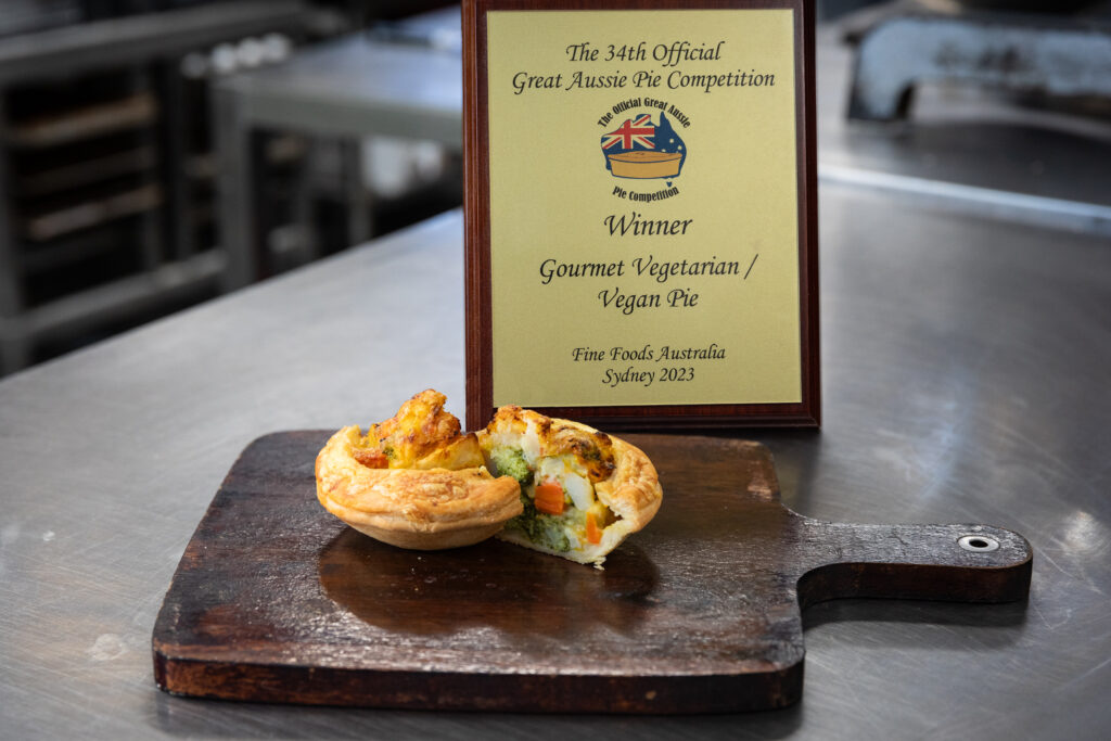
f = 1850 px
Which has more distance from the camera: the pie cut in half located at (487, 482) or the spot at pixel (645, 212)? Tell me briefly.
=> Probably the spot at pixel (645, 212).
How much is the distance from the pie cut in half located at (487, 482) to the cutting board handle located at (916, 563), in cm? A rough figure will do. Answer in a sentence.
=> They're about 21 centimeters apart.
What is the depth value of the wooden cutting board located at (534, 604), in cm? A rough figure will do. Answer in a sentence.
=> The depth is 86 centimeters.
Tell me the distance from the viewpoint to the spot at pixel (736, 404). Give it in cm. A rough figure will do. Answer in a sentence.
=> It's roughly 108 centimeters from the lens.
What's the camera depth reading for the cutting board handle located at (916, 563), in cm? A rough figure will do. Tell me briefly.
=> Around 90 centimeters.
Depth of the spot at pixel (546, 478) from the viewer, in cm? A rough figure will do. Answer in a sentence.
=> It's 91 centimeters away.
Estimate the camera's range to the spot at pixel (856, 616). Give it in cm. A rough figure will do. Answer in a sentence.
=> The depth is 90 centimeters.
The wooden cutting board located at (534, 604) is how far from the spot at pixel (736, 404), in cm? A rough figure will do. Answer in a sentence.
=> It's about 26 centimeters.
